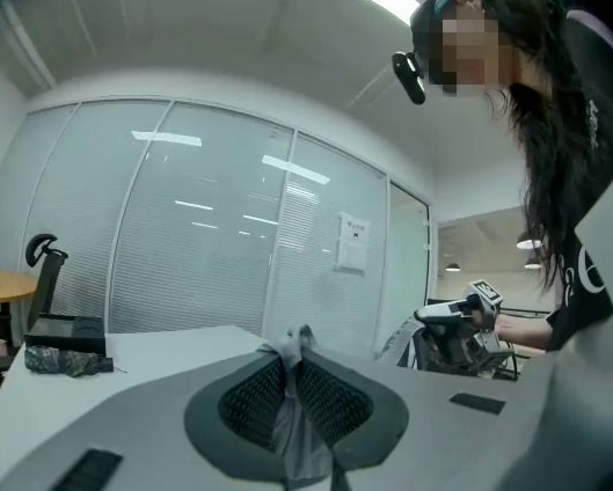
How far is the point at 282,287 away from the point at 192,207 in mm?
812

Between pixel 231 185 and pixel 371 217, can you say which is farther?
pixel 371 217

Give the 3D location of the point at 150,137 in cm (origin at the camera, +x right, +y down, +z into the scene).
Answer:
(-109.3, -82.8, 88.2)

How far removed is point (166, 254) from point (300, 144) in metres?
1.351

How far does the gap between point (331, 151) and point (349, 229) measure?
0.765m

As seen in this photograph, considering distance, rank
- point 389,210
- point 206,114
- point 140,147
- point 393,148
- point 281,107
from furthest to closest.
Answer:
point 393,148
point 389,210
point 281,107
point 206,114
point 140,147

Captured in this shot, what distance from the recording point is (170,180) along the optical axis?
37.07 inches

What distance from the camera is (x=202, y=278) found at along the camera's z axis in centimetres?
96.9

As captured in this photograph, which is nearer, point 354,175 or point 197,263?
point 197,263

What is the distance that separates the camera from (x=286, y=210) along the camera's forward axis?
128.2 cm

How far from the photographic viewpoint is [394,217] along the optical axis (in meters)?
1.877

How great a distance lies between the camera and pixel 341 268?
142.7 cm

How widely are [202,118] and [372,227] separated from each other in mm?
1733

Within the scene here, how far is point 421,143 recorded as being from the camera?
2443 millimetres

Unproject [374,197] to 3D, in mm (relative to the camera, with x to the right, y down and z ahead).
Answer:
(690, -489, 1724)

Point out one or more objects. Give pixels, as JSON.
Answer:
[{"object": "pants", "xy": [292, 426]}]

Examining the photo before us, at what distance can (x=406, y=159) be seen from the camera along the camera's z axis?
2.126 meters

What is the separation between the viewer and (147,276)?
814 millimetres
